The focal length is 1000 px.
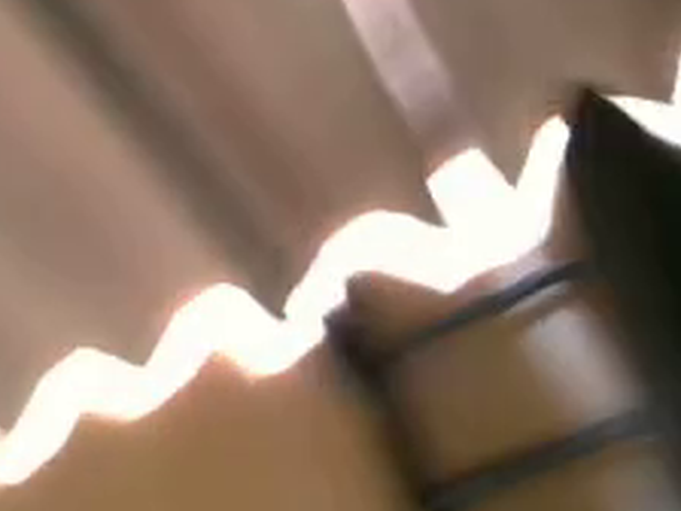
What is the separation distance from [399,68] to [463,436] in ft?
1.278

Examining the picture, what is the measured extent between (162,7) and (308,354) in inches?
19.68

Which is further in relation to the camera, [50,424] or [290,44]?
[50,424]

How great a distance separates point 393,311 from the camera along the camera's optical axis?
1.114 metres

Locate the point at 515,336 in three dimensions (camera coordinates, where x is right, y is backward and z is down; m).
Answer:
(0.173, -1.078, 0.081)

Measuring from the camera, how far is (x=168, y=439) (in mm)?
1131

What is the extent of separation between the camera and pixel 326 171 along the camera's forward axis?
0.965 metres

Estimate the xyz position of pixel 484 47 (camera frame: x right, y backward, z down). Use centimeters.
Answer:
(12.4, -89.5, -18.6)

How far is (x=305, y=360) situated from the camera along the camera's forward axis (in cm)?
112.4

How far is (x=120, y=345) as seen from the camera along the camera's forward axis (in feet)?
3.615

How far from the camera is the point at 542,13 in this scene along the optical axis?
876 millimetres

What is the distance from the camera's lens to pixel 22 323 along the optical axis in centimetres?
100.5

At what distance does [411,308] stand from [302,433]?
0.180 m

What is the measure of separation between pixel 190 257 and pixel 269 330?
0.586ft

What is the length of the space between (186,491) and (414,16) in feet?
1.895

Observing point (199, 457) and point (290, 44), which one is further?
point (199, 457)

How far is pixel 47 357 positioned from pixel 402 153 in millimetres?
446

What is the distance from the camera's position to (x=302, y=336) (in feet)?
3.751

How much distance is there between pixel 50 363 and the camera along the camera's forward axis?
1.084 m

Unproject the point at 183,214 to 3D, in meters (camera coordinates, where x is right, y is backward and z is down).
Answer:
(-0.154, -0.951, -0.040)
